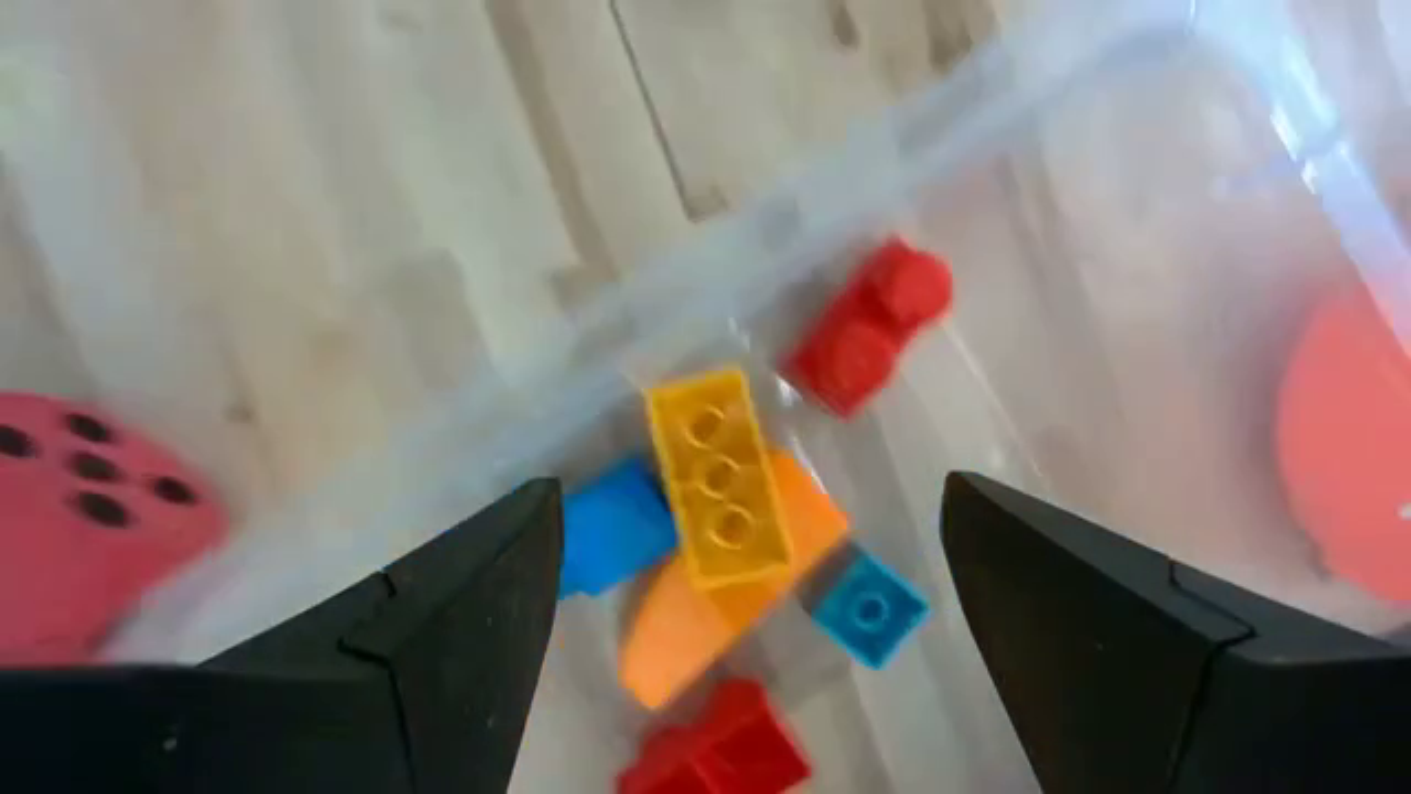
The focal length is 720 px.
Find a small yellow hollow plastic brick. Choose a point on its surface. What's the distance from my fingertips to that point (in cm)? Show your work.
Where the fingertips would meet: pixel (772, 515), depth ≈ 10.9 cm
Small yellow hollow plastic brick: pixel (722, 495), depth ≈ 22.7 cm
Ahead = object depth − fingertip depth = 22.7 − 10.9 = 11.8 cm
Right of the fingertips ≈ -0.4 cm
Down from the fingertips ≈ 1.4 cm
Distance = √(ahead² + right² + down²) = √(11.8² + (-0.4)² + 1.4²) = 11.9 cm
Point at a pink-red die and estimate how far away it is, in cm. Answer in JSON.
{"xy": [111, 510], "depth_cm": 21.0}
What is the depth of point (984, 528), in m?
0.093
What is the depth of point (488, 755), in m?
0.077
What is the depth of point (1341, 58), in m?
0.296
